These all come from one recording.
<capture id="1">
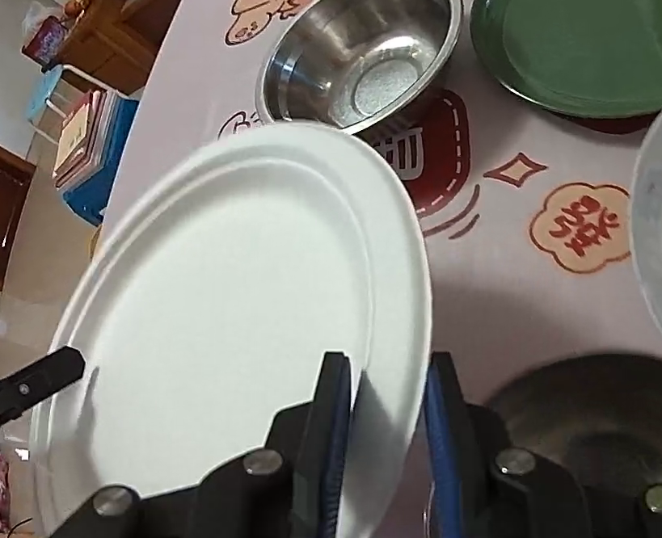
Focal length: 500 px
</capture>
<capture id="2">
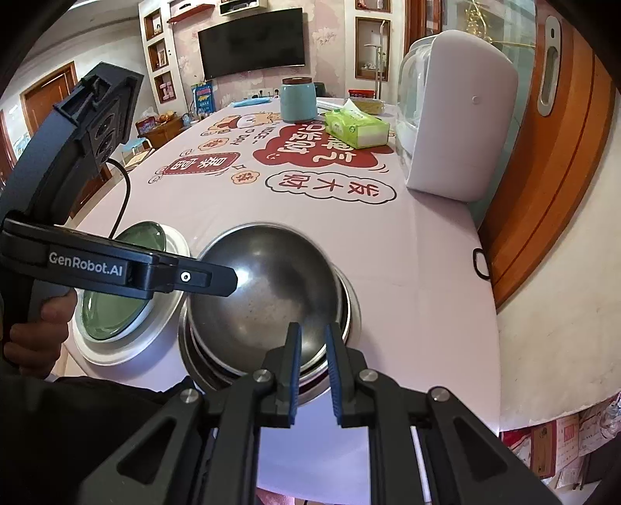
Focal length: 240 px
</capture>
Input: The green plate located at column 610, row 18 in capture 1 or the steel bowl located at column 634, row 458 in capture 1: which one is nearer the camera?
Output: steel bowl
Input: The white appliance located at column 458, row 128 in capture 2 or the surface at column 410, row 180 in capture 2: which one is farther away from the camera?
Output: surface at column 410, row 180 in capture 2
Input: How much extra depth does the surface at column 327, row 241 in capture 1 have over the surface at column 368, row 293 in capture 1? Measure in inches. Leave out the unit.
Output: 1
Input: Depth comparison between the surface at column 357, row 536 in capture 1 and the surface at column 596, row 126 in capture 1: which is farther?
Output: surface at column 596, row 126 in capture 1
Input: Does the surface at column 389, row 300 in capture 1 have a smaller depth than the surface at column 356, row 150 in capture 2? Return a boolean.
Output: true
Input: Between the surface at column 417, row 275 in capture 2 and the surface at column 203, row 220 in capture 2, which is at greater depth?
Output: surface at column 203, row 220 in capture 2
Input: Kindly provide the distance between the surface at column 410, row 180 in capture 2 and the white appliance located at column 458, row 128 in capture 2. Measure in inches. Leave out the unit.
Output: 5
